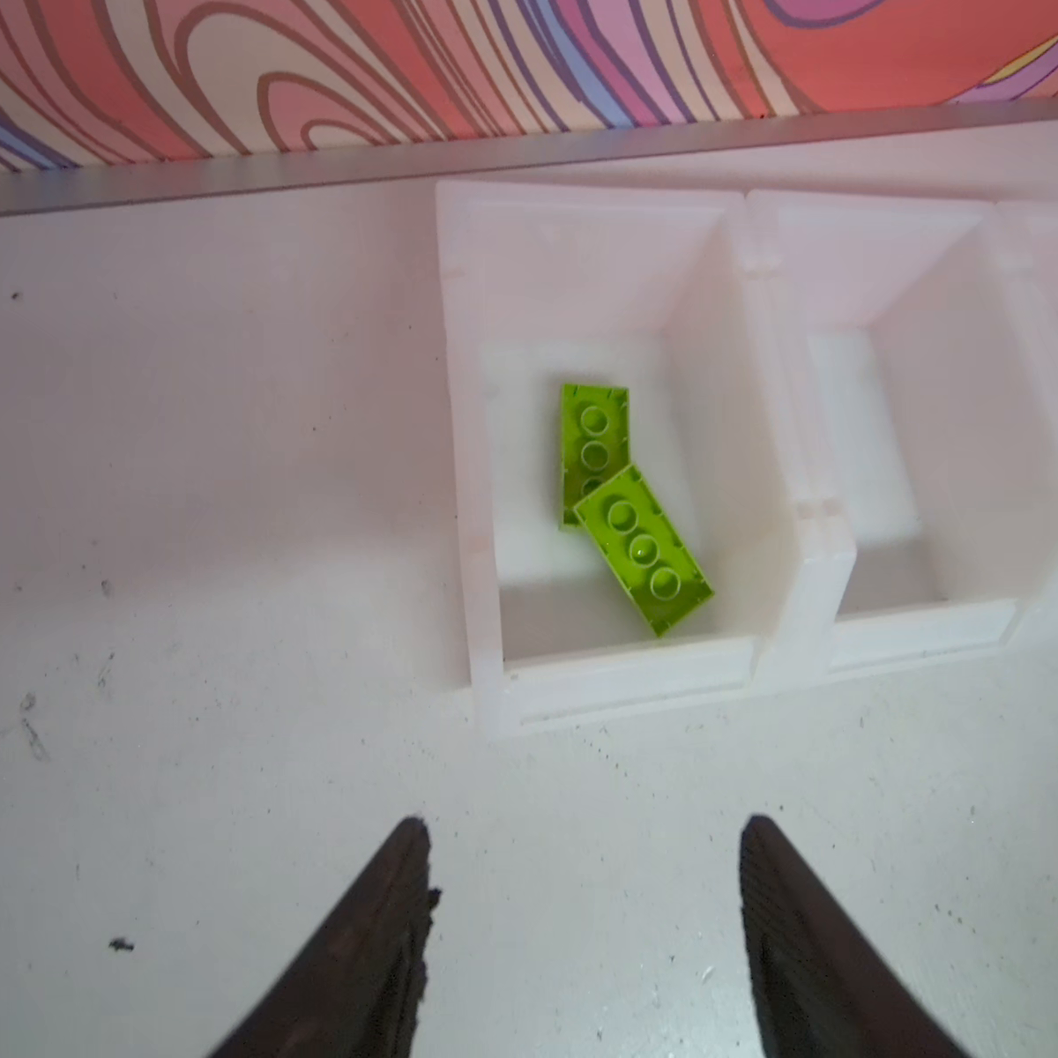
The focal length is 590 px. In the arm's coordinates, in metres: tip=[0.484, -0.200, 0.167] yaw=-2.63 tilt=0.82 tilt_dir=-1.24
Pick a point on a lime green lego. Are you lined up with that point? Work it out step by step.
Lime green lego: at (619, 512)
Spot straight below the gripper: (506, 789)
Error right in the picture ≈ 0.043 m
Error up in the picture ≈ 0.102 m
Picture right, in the arm's axes = (cos(yaw), sin(yaw)) = (cos(-2.63), sin(-2.63)) = (-0.872, -0.490)
Picture up, in the arm's axes = (-sin(yaw), cos(yaw)) = (0.490, -0.872)
Move = error right * picture right + error up * picture up = 0.043 * (-0.872, -0.490) + 0.102 * (0.490, -0.872) = (0.012, -0.110) m
Target = tip + move = (0.484, -0.200) + (0.012, -0.110) = (0.496, -0.310) m
Distance to move = sqrt(0.012^2 + (-0.110)^2) = 0.111 m
Lined up (within 0.02 m)? 0.111 >= 0.02, so no
